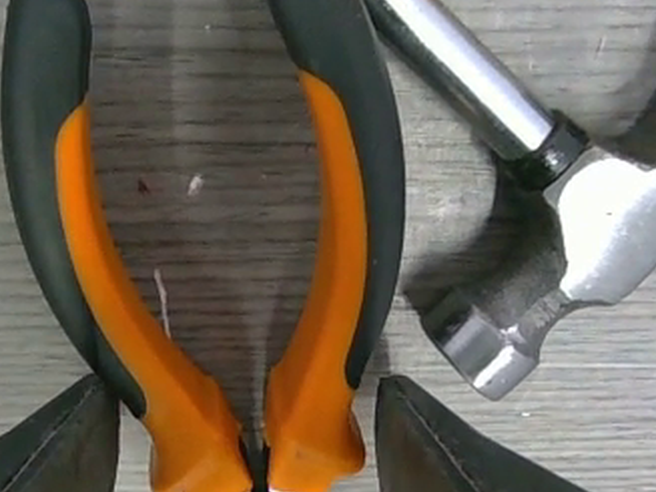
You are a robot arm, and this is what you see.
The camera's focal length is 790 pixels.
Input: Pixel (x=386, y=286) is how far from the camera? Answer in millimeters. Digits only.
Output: 125
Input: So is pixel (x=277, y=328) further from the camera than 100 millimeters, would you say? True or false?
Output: True.
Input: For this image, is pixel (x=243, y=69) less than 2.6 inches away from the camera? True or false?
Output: False.
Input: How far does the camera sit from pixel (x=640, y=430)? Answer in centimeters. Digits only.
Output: 16.7
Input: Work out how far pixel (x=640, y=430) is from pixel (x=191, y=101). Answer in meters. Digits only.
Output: 0.113
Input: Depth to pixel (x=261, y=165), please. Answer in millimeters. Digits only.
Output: 136
